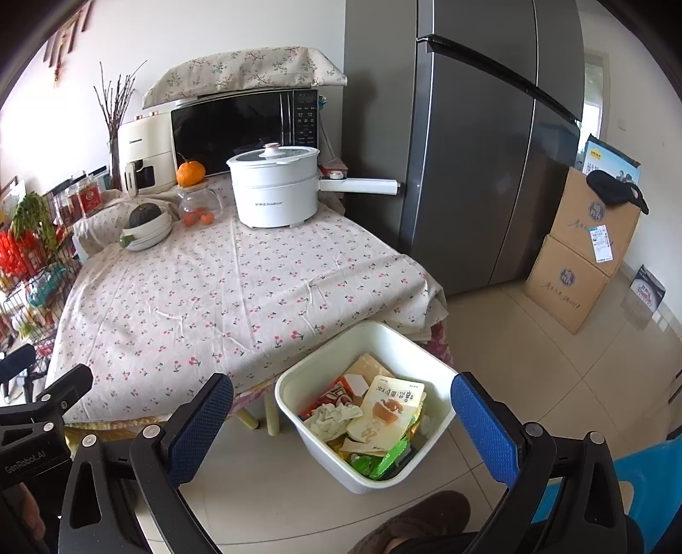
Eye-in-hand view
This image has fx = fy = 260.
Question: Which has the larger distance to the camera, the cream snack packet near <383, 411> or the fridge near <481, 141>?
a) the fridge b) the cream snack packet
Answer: a) the fridge

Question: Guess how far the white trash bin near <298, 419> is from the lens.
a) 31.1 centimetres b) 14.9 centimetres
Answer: a) 31.1 centimetres

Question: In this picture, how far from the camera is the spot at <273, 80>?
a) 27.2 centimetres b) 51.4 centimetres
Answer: b) 51.4 centimetres

